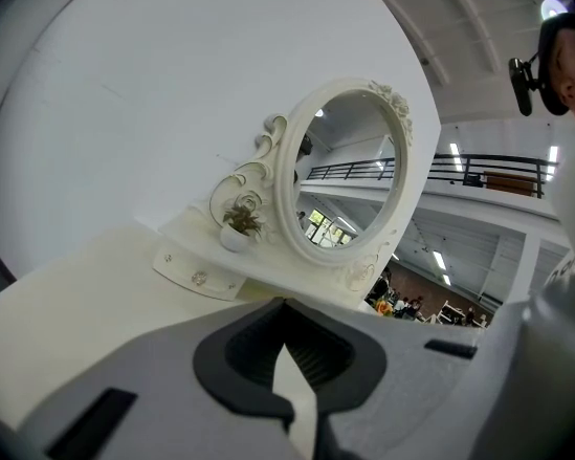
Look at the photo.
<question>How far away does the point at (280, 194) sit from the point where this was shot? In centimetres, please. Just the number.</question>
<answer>38.2</answer>
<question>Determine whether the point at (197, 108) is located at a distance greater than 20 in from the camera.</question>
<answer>No.</answer>
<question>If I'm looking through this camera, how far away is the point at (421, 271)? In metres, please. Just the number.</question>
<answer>4.863</answer>
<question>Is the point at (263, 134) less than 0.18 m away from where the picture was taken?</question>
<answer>No.</answer>
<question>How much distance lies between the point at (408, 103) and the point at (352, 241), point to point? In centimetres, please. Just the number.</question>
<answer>66.3</answer>
